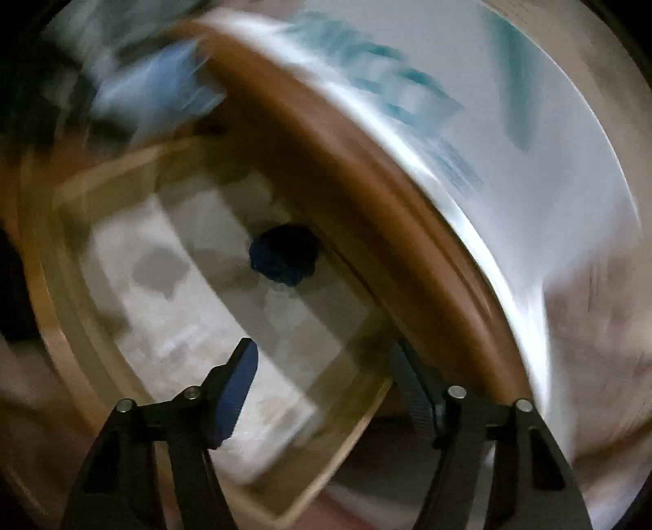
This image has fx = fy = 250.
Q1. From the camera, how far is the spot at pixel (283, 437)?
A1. I'd estimate 225 mm.

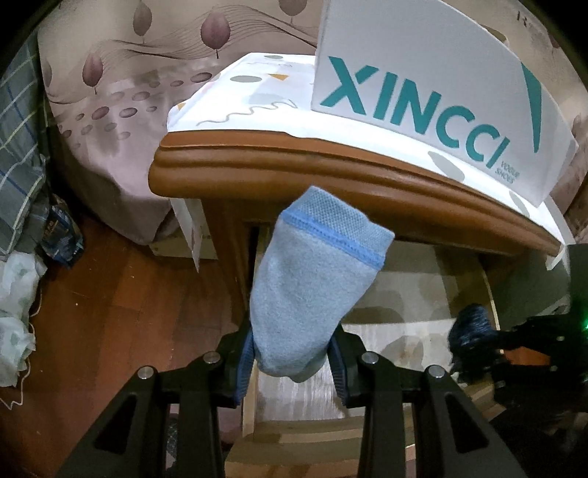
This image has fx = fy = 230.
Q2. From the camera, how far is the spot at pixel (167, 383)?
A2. I'd estimate 65 mm.

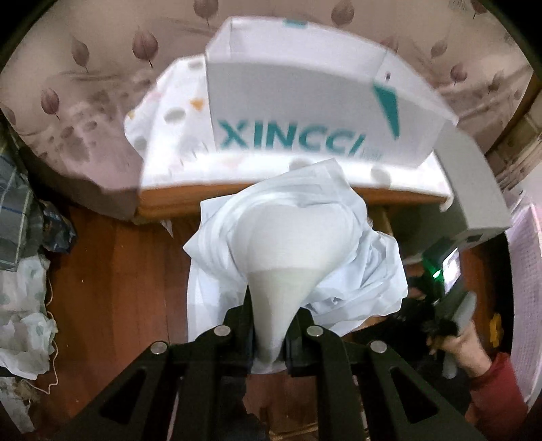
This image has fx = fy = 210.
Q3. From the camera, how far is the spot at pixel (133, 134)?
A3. I'd estimate 362 mm.

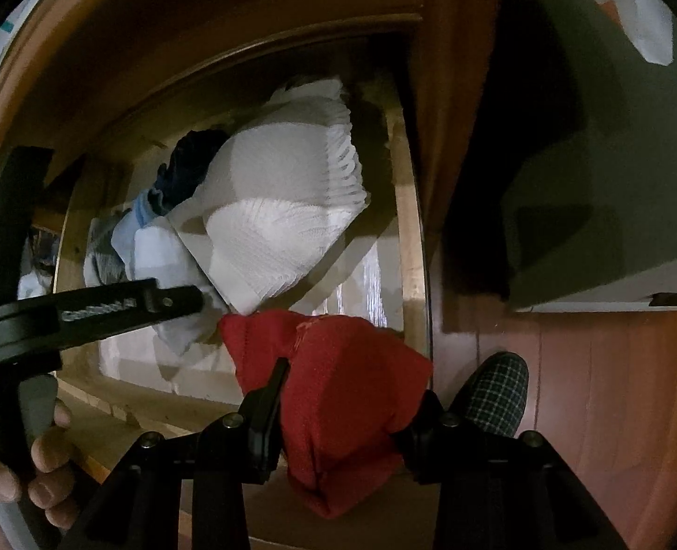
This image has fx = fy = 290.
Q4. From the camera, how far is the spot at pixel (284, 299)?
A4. I'd estimate 206 mm.

